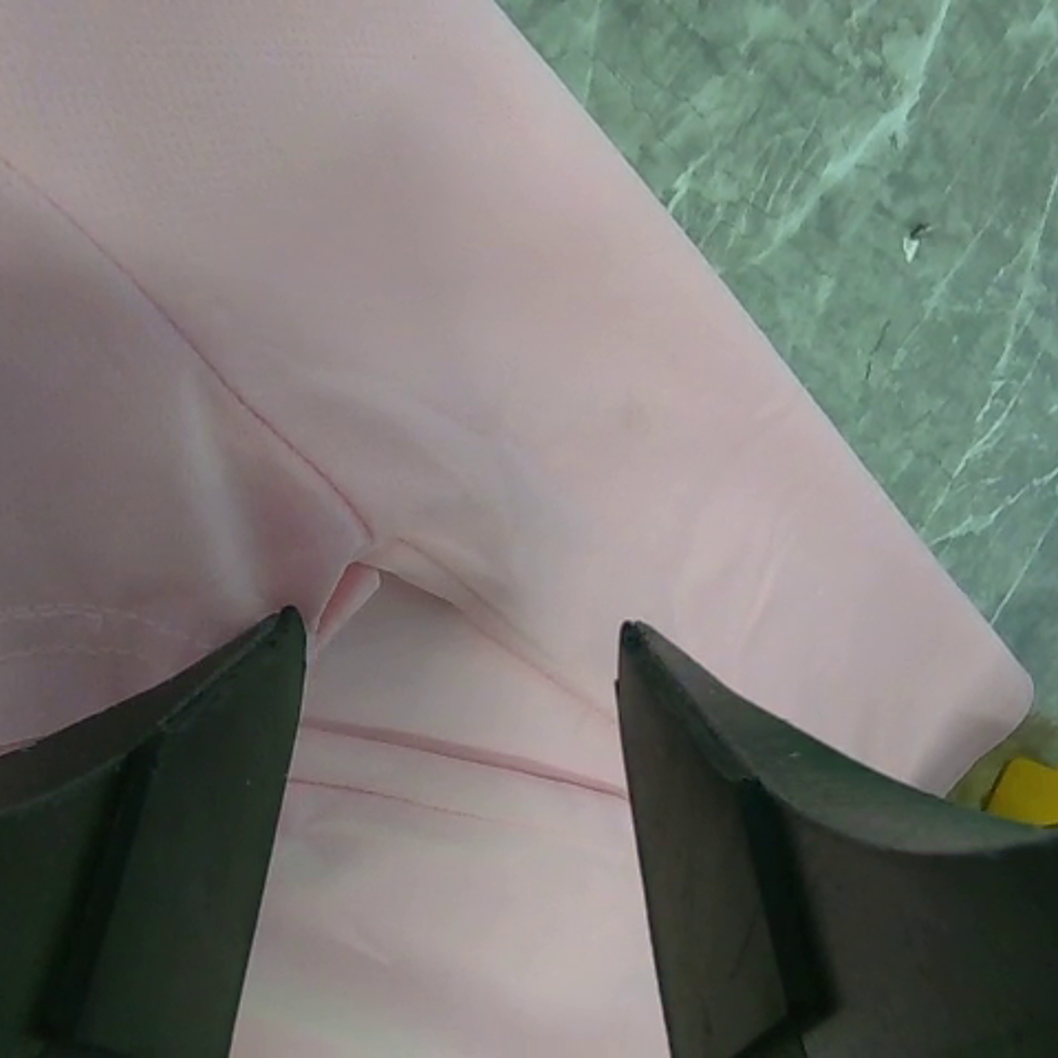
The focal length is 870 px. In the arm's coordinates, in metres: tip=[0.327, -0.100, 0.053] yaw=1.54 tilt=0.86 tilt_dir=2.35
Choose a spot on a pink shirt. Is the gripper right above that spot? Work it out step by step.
Pink shirt: at (230, 329)
Where the gripper would land: (351, 577)
Offset right in the picture ≈ -0.021 m
Offset up in the picture ≈ 0.050 m
Picture right, in the arm's axes = (cos(yaw), sin(yaw)) = (cos(1.54), sin(1.54)) = (0.031, 1.000)
Picture up, in the arm's axes = (-sin(yaw), cos(yaw)) = (-1.000, 0.031)
Move = offset right · picture right + offset up · picture up = -0.021 · (0.031, 1.000) + 0.050 · (-1.000, 0.031) = (-0.051, -0.019) m
Target = tip + move = (0.327, -0.100) + (-0.051, -0.019) = (0.276, -0.119) m
Distance to move = √((-0.051)² + (-0.019)²) = 0.054 m
Lined up (within 0.02 m)? 0.054 ≥ 0.02, so no
